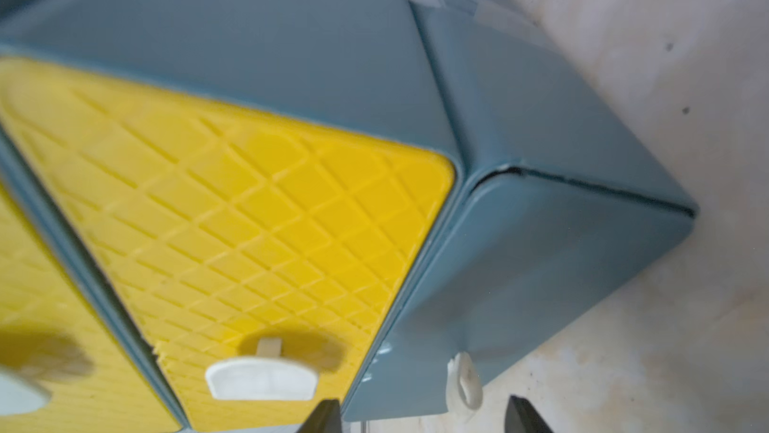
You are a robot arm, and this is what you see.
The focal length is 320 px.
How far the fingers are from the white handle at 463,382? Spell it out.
Three centimetres
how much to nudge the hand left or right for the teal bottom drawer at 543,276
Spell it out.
Four centimetres to the right
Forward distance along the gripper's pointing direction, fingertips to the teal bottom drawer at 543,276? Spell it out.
Two centimetres
